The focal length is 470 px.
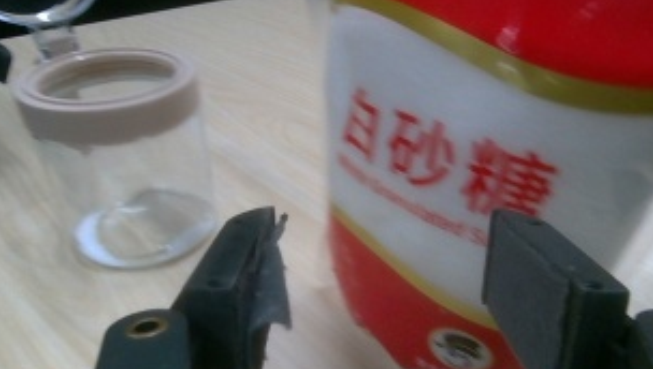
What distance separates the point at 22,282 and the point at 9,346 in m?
0.043

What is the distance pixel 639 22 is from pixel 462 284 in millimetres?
84

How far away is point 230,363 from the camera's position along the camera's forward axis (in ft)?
0.236

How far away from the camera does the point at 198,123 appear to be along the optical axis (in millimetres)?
236

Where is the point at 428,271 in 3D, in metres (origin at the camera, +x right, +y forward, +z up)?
(0.034, 0.153, -0.029)

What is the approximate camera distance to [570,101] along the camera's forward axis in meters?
0.108

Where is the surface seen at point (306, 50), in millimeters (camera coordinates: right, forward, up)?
(-22, 535, 150)

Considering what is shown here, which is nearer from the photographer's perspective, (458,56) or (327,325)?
(458,56)

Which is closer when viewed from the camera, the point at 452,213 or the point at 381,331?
the point at 452,213

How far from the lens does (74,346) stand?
20.8cm

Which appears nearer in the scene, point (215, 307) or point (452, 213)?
point (215, 307)

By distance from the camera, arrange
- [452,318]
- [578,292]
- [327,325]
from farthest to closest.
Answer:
[327,325] > [452,318] > [578,292]

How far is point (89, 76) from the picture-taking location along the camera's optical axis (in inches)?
9.62

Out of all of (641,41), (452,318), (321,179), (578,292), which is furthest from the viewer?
(321,179)

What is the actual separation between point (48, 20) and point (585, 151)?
25.8cm

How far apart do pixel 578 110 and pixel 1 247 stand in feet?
0.959

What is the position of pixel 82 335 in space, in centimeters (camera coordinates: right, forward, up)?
(-11.2, 21.4, -7.0)

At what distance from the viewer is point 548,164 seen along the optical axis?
115mm

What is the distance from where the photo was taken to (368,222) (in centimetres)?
16.8

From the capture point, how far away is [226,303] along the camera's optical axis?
0.232ft

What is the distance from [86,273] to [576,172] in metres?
0.235

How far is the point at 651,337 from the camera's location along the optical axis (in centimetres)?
6.2

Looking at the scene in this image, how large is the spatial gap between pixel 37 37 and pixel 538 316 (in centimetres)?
26.9
